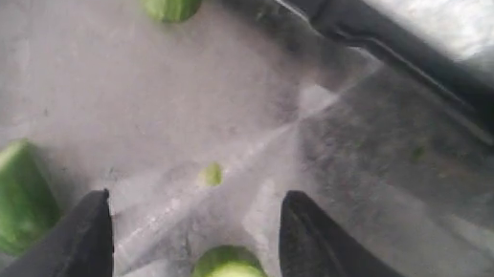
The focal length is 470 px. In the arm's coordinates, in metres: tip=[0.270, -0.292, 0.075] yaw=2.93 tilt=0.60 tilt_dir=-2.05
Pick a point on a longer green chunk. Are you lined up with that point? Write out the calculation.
Longer green chunk: at (6, 196)
Where the gripper would land, going straight down: (174, 220)
Gap right in the image ~ -0.051 m
Gap up in the image ~ 0.008 m
Image right, in the arm's axes = (cos(yaw), sin(yaw)) = (cos(2.93), sin(2.93)) = (-0.978, 0.210)
Image up, in the arm's axes = (-sin(yaw), cos(yaw)) = (-0.210, -0.978)
Move = gap right * image right + gap up * image up = -0.051 * (-0.978, 0.210) + 0.008 * (-0.210, -0.978) = (0.048, -0.019) m
Target = tip + move = (0.270, -0.292) + (0.048, -0.019) = (0.318, -0.311) m
Length of the move = sqrt(0.048**2 + (-0.019)**2) = 0.052 m
Lined up (within 0.02 m)? 0.052 >= 0.02, so no
